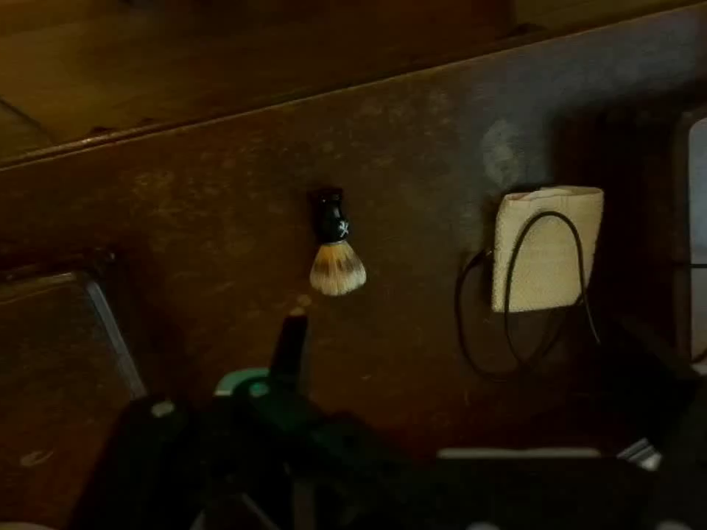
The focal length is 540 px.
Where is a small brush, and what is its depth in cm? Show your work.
Pixel: (339, 273)
Edges: (337, 188), (337, 295)
Apparent size = 295 - 188 = 107 px
Actual size ~ 10.8 cm
Depth = focal length * actual size / apparent size = 540 * 10.8 / 107 = 54.5 cm
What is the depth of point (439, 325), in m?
0.63
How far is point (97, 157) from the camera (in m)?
0.50
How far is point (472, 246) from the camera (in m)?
0.60
